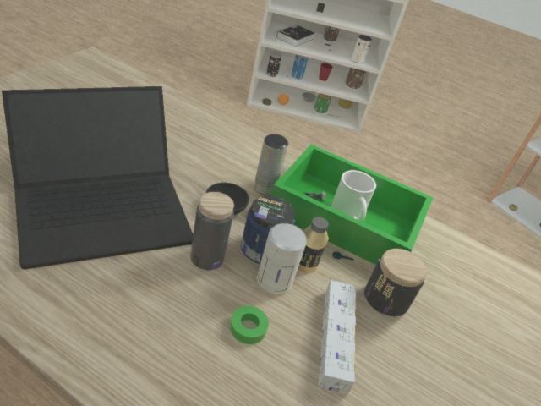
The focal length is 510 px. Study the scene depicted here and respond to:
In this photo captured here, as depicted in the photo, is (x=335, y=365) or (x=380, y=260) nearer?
(x=335, y=365)

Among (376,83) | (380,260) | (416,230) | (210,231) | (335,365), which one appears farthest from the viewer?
(376,83)

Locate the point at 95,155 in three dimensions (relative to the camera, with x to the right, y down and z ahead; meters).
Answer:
(-0.360, -0.099, 1.029)

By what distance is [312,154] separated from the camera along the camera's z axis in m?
1.189

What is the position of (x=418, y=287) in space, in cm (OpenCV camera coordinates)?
(25.7, 14.7, 89.2)

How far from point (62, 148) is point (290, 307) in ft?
1.805

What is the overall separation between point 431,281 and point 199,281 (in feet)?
1.537

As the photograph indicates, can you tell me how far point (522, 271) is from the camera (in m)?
1.108

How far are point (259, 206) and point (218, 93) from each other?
1.917 m

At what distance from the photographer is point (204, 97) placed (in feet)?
8.753

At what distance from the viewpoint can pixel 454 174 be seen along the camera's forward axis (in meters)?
2.566

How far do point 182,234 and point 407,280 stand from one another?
42.3 centimetres

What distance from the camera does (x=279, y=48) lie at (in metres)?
2.472

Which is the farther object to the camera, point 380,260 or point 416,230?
point 416,230

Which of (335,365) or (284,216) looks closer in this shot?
(335,365)

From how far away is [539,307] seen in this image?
1034mm

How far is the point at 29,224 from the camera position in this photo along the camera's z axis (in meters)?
0.911

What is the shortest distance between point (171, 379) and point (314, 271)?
0.352 m

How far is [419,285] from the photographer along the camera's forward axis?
895mm

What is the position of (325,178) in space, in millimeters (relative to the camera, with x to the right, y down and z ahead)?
(129, -57, 1208)

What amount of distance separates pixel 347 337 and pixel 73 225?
53.5 centimetres

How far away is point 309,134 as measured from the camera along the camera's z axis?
259.3 cm

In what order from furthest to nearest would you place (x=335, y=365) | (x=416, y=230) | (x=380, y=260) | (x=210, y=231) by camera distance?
(x=416, y=230), (x=380, y=260), (x=210, y=231), (x=335, y=365)
